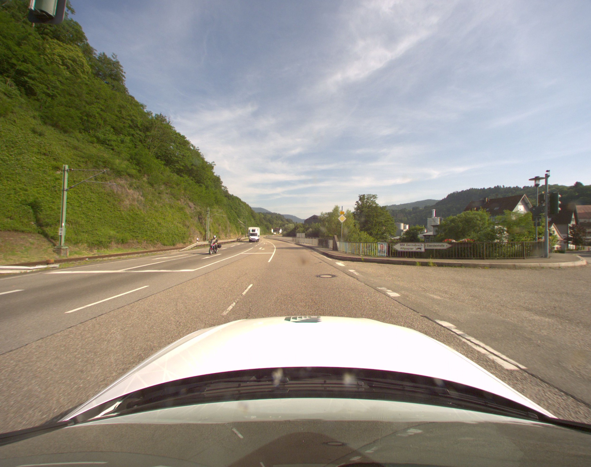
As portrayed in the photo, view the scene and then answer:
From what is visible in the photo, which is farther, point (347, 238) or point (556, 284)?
point (347, 238)

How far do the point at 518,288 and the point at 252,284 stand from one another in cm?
773

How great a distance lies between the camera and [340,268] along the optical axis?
10676mm

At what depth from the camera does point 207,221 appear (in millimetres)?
49267

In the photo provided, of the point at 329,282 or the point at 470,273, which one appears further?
the point at 470,273

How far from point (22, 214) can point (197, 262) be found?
1867 cm

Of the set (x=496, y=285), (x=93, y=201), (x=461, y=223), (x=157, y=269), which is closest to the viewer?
(x=496, y=285)

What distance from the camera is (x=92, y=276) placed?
9043mm

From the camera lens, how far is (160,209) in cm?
3827

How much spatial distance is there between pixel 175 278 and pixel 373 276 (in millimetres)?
7563

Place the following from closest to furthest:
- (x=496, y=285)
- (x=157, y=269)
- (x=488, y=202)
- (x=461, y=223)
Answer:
(x=496, y=285), (x=157, y=269), (x=461, y=223), (x=488, y=202)

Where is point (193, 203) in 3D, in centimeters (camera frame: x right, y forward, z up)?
(-2417, 5041, 642)

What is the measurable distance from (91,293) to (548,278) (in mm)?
14720

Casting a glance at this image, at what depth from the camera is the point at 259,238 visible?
55.8 m

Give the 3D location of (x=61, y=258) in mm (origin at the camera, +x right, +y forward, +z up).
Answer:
(-19666, 18250, -2107)

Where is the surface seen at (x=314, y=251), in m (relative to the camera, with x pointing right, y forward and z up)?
(1.52, 22.82, -2.00)

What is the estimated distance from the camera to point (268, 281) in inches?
301

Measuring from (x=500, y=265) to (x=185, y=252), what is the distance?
86.5 feet

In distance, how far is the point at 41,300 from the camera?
5.59 m

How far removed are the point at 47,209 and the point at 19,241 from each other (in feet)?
18.0

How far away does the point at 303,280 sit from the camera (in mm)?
7788

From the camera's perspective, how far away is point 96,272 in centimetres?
1019

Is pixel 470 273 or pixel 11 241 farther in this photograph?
pixel 11 241
